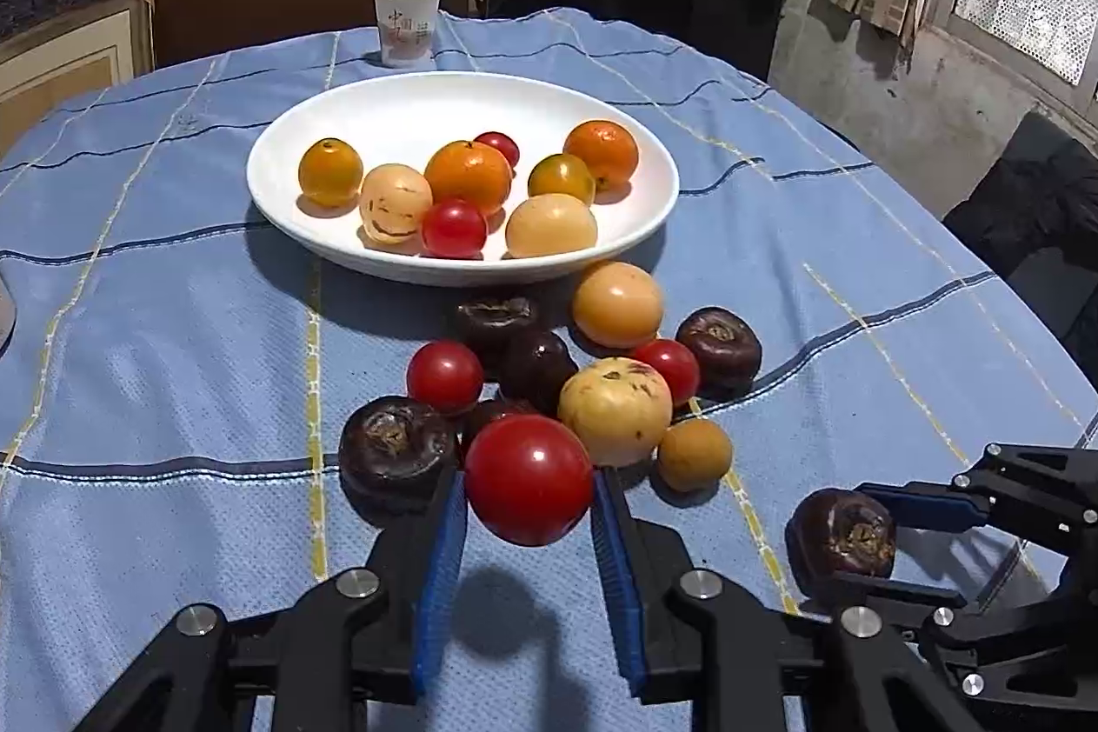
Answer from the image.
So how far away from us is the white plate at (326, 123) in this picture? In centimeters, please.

Depth: 32.7 centimeters.

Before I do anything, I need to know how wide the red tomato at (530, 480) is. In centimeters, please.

Probably around 2.8 centimeters.

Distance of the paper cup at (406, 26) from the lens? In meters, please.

I'd estimate 0.458 meters.

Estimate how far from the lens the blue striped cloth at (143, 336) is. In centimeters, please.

It's 21.3 centimeters away.

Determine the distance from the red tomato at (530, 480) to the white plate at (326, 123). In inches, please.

Straight line: 12.5 inches.

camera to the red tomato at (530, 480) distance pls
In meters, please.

Around 0.109 meters.

